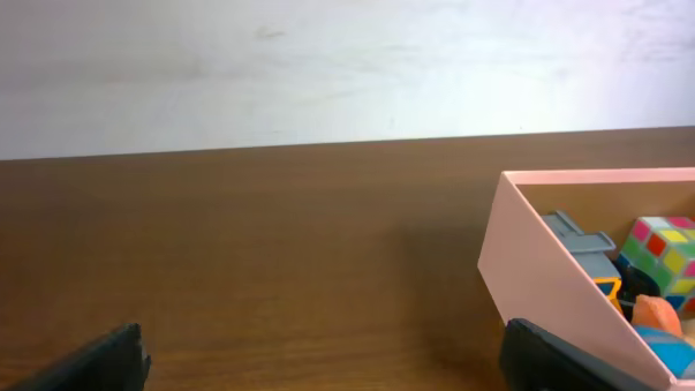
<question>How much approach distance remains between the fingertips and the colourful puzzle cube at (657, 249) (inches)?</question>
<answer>Close to 7.3 inches.</answer>
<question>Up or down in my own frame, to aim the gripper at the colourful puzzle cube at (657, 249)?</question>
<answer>In the gripper frame, pointing straight at the colourful puzzle cube at (657, 249) requires the gripper to move down.</answer>
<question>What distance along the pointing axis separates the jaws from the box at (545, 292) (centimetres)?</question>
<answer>That'd be 12.5 centimetres.</answer>
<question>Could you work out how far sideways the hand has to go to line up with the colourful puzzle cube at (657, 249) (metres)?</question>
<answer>Roughly 0.268 metres to the right for the colourful puzzle cube at (657, 249).</answer>
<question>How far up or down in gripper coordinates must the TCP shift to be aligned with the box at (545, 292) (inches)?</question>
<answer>The TCP, moving up or down in the end effector's frame to center on the box at (545, 292), needs to go 3.3 inches down.</answer>
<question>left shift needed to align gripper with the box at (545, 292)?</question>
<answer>No.</answer>
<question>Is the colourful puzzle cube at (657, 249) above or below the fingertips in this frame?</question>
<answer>The colourful puzzle cube at (657, 249) appears above the fingertips in the frame.</answer>
